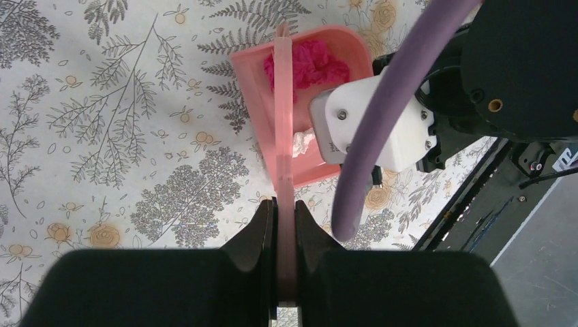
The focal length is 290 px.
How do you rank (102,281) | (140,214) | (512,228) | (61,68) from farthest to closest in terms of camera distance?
(512,228)
(140,214)
(61,68)
(102,281)

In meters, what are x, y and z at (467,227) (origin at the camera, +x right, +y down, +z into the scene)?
(0.267, 0.092, 0.437)

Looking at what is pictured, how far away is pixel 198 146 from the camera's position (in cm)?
29.5

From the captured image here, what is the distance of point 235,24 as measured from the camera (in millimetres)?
273

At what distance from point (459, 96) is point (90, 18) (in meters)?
0.287

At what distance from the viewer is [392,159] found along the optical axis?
15.4 cm

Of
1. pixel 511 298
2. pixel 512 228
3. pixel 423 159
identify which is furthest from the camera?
pixel 511 298

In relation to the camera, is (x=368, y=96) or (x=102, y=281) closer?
(x=102, y=281)

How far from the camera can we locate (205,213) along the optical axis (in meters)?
0.317

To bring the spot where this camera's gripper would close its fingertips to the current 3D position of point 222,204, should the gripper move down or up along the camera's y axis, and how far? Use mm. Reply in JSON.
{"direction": "down", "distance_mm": 22}

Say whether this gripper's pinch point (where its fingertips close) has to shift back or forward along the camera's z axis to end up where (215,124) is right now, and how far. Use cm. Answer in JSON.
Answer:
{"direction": "forward", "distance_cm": 14.5}

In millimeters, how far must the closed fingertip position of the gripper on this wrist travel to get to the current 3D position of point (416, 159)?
83

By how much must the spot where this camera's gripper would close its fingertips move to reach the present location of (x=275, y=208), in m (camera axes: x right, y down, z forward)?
(-0.004, -0.001, -0.027)

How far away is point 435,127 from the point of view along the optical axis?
0.182 meters

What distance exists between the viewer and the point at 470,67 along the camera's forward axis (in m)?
0.097

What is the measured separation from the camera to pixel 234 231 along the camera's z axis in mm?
333

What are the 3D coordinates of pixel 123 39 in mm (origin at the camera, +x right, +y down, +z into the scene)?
(-145, -111, 252)

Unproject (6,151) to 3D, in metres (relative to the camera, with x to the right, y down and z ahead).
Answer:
(-0.246, -0.013, 0.252)

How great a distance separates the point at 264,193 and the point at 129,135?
14.8 cm

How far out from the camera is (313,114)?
16.8 cm

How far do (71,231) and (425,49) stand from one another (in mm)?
343

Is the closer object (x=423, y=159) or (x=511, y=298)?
(x=423, y=159)

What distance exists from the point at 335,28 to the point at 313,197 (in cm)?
18.4

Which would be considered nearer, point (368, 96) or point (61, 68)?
point (368, 96)

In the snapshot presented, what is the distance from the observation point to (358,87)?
148 mm

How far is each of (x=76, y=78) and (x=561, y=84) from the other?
12.39 inches

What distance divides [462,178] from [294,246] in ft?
1.267
